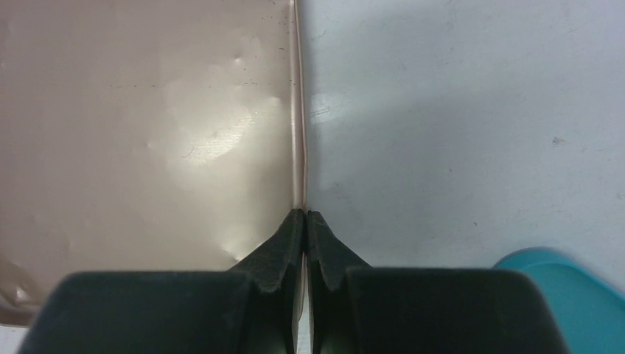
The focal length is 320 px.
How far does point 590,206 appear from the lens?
0.14m

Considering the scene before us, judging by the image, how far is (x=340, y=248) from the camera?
9.5 centimetres

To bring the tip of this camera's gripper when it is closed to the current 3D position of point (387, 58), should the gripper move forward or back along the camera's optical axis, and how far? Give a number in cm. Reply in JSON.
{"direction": "back", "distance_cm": 1.8}

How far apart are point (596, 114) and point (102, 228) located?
23.2cm

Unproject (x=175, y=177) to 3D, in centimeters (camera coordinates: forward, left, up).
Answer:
(15.2, 6.4, 0.0)

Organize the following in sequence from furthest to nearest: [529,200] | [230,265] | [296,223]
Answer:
[230,265] > [529,200] > [296,223]

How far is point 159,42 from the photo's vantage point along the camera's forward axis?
0.14m

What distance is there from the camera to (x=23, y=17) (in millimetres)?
140

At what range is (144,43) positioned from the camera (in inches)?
5.43

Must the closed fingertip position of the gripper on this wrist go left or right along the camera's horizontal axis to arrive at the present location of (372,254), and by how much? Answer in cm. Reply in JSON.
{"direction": "right", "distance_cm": 3.3}

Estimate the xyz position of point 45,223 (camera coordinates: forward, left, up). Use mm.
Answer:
(166, 139, -24)

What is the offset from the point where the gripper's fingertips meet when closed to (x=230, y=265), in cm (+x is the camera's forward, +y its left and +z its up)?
(1.2, 3.7, -2.7)

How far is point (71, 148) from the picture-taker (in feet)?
0.51

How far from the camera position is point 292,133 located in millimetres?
142

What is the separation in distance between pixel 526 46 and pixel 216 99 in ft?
0.42

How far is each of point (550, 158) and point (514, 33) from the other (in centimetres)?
5.4

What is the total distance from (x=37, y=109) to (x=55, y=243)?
70 mm

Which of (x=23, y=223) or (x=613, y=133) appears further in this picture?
(x=23, y=223)

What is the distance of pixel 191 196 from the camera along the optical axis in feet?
0.51

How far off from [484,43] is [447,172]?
2.14 inches

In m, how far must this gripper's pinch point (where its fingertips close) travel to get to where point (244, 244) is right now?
0.03

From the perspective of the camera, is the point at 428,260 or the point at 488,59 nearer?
the point at 488,59

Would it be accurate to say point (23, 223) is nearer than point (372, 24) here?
No

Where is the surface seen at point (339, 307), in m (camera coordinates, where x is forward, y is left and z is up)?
(0.040, -0.004, -0.017)

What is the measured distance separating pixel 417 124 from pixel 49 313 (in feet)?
0.43

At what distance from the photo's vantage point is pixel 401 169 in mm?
142

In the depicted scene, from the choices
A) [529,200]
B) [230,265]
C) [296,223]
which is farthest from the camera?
[230,265]
